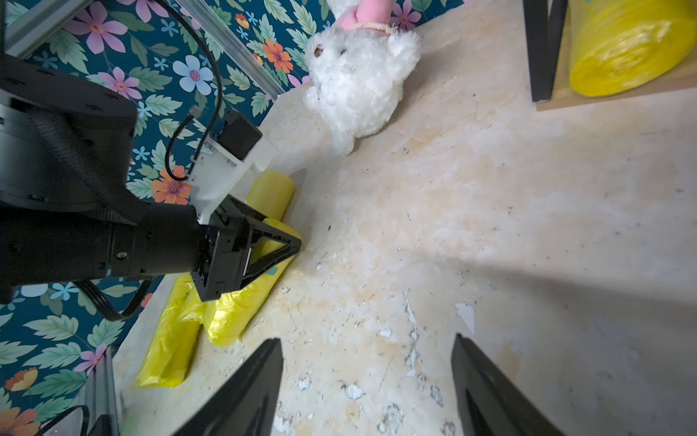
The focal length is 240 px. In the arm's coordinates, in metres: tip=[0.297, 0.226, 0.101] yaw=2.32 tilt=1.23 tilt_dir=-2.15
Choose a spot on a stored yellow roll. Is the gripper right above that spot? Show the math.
Stored yellow roll: pixel (632, 38)
Going straight down, the gripper lands at: (450, 382)
Error right in the image ≈ 0.157 m
Error up in the image ≈ 0.141 m
Image right, in the arm's axes = (cos(yaw), sin(yaw)) = (cos(2.32), sin(2.32)) = (-0.681, 0.732)
Image up, in the arm's axes = (-sin(yaw), cos(yaw)) = (-0.732, -0.681)
Move = error right · image right + error up · image up = 0.157 · (-0.681, 0.732) + 0.141 · (-0.732, -0.681) = (-0.210, 0.019) m
Target = tip + move = (0.297, 0.226) + (-0.210, 0.019) = (0.087, 0.245) m
Length of the move = √((-0.210)² + 0.019²) = 0.211 m
Lined up (within 0.02 m)? 0.211 ≥ 0.02, so no
